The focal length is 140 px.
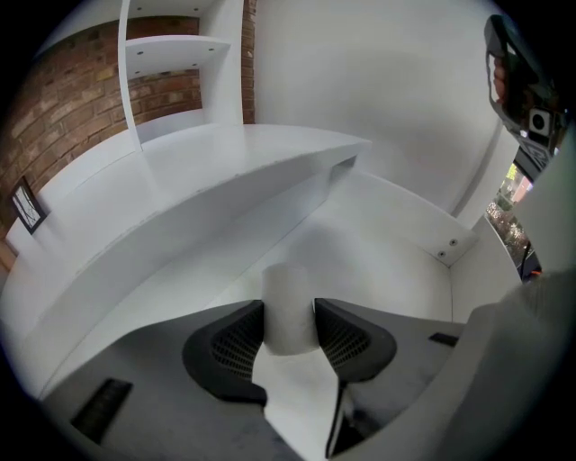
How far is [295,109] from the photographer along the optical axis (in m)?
0.49

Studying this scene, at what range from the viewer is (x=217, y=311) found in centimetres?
6.9

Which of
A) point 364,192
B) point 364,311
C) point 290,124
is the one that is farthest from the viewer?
point 290,124

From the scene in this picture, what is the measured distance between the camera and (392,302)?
0.481 ft

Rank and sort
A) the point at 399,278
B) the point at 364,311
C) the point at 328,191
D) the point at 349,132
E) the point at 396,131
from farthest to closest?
the point at 349,132, the point at 396,131, the point at 328,191, the point at 399,278, the point at 364,311

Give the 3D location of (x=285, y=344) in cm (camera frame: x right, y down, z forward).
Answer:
(-0.3, 8.0, 7.9)

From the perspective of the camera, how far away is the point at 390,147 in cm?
37.7

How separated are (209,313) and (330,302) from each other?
79 mm

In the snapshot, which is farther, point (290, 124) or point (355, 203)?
point (290, 124)

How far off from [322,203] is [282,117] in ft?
1.90

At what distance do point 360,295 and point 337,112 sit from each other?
23.71 inches

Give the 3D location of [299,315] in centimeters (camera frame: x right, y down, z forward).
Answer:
(0.7, 6.3, 9.1)

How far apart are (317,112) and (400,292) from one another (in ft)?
2.13

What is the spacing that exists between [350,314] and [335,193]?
256mm

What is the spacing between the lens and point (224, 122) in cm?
35.8

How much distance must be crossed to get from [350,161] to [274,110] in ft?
2.00

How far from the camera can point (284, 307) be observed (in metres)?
0.09

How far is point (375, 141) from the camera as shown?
1.306 ft

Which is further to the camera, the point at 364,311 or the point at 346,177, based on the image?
the point at 346,177

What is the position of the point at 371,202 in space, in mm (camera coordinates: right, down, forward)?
(158, -55, 237)

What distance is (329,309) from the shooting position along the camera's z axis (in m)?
0.08

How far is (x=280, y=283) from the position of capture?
0.330 ft

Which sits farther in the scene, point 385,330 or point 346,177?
point 346,177
